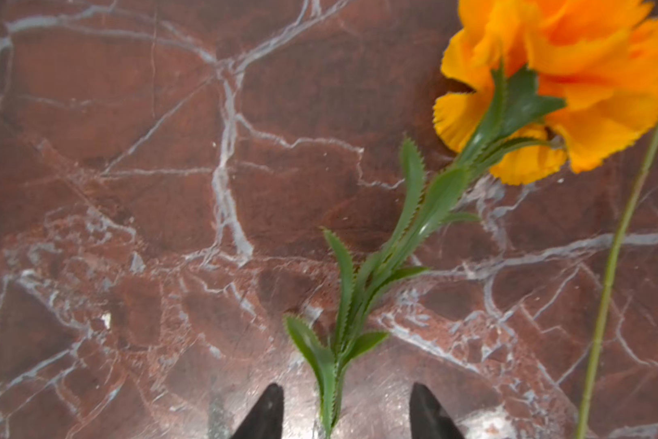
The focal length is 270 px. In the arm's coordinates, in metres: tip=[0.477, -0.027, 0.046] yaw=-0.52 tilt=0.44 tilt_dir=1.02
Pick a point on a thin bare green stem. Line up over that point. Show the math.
Thin bare green stem: at (622, 230)
Going straight down, the gripper lands at: (345, 357)
Error right in the image ≈ 0.130 m
Error up in the image ≈ 0.055 m
Image right, in the arm's axes = (cos(yaw), sin(yaw)) = (cos(-0.52), sin(-0.52)) = (0.868, -0.497)
Image up, in the arm's axes = (-sin(yaw), cos(yaw)) = (0.497, 0.868)
Move = error right × image right + error up × image up = 0.130 × (0.868, -0.497) + 0.055 × (0.497, 0.868) = (0.140, -0.017) m
New position = tip + move = (0.477, -0.027) + (0.140, -0.017) = (0.617, -0.044) m
Length of the move = √(0.140² + (-0.017)²) = 0.141 m
Lined up before moving (within 0.02 m)? 0.141 ≥ 0.02, so no
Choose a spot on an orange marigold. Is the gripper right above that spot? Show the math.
Orange marigold: at (555, 79)
Going straight down, the gripper lands at: (345, 357)
Error right in the image ≈ 0.065 m
Error up in the image ≈ 0.098 m
Image right, in the arm's axes = (cos(yaw), sin(yaw)) = (cos(-0.52), sin(-0.52)) = (0.868, -0.497)
Image up, in the arm's axes = (-sin(yaw), cos(yaw)) = (0.497, 0.868)
Move = error right × image right + error up × image up = 0.065 × (0.868, -0.497) + 0.098 × (0.497, 0.868) = (0.105, 0.053) m
New position = tip + move = (0.477, -0.027) + (0.105, 0.053) = (0.582, 0.026) m
Length of the move = √(0.105² + 0.053²) = 0.118 m
Lined up (within 0.02 m)? 0.118 ≥ 0.02, so no
